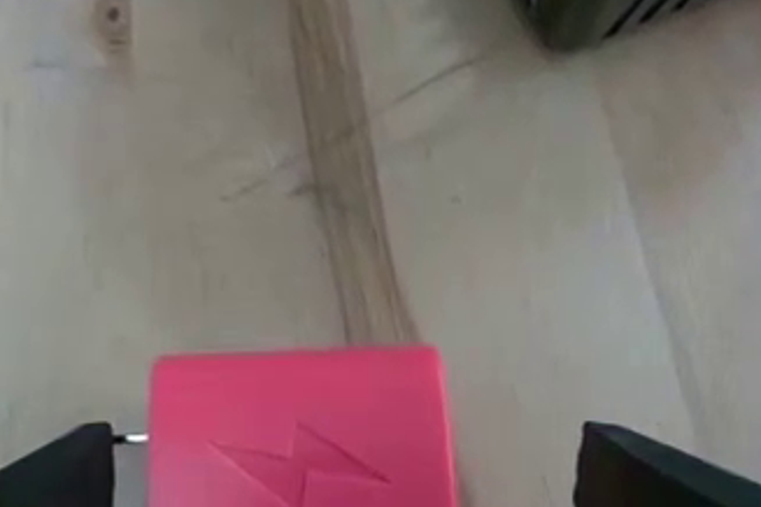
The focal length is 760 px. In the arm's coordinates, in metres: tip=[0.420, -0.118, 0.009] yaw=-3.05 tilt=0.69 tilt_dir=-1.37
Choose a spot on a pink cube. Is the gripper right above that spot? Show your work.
Pink cube: at (299, 473)
Going straight down, the gripper lands at: (360, 461)
Gap right in the image ~ -0.007 m
Gap up in the image ~ -0.004 m
Image right, in the arm's axes = (cos(yaw), sin(yaw)) = (cos(-3.05), sin(-3.05)) = (-0.996, -0.091)
Image up, in the arm's axes = (-sin(yaw), cos(yaw)) = (0.091, -0.996)
Move = gap right * image right + gap up * image up = -0.007 * (-0.996, -0.091) + (-0.004) * (0.091, -0.996) = (0.007, 0.005) m
Goal = tip + move = (0.420, -0.118) + (0.007, 0.005) = (0.427, -0.113) m
Length of the move = sqrt(0.007**2 + 0.005**2) = 0.009 m
Lined up (within 0.02 m)? 0.009 < 0.02, so yes
